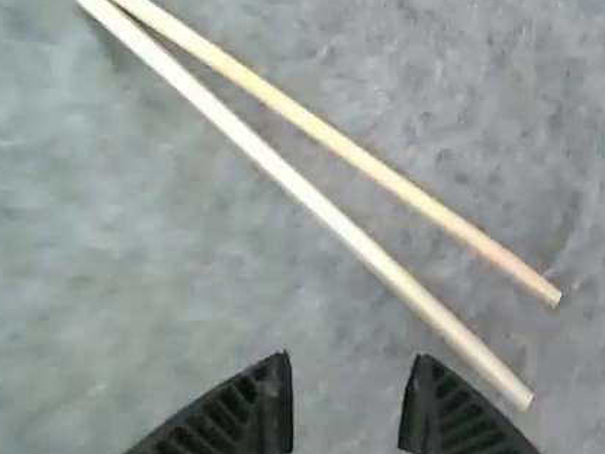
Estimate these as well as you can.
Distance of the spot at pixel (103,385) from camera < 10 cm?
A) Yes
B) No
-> B
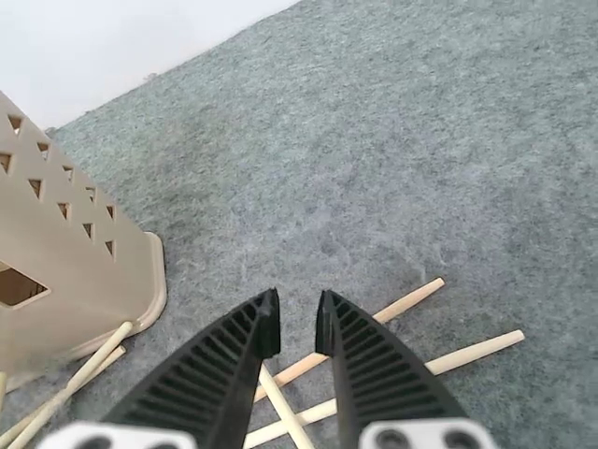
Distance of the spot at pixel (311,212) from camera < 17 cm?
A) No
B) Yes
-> A
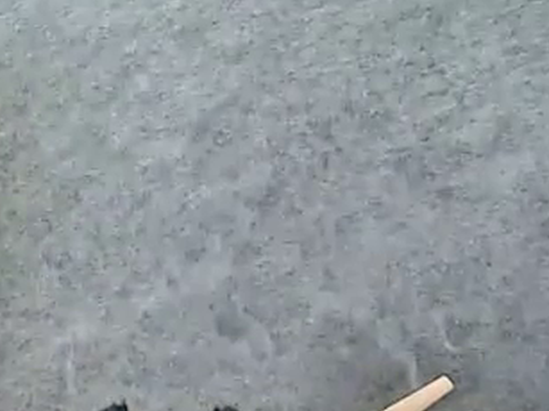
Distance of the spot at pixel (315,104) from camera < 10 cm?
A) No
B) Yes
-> A
